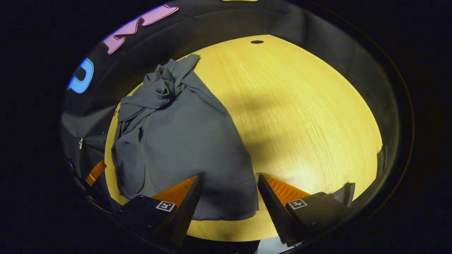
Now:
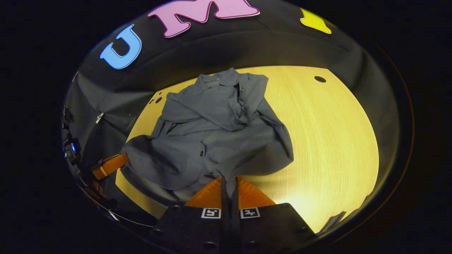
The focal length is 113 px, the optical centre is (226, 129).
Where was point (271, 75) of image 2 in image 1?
[206, 53]
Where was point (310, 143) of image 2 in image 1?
[243, 94]
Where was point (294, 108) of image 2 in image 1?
[223, 70]
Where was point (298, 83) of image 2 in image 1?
[231, 51]
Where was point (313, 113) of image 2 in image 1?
[244, 68]
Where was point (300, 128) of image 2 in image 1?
[229, 85]
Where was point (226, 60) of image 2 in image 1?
[163, 55]
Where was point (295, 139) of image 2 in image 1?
[223, 96]
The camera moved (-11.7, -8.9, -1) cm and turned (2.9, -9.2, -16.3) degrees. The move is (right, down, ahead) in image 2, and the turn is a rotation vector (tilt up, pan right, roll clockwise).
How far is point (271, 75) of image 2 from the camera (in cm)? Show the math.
Same point in image 1: (206, 53)
Lens distortion: too large to triangulate
Estimated depth ≈ 41.1 cm
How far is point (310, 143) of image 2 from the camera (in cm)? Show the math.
Same point in image 1: (243, 94)
Lens distortion: too large to triangulate
Estimated depth ≈ 21.9 cm
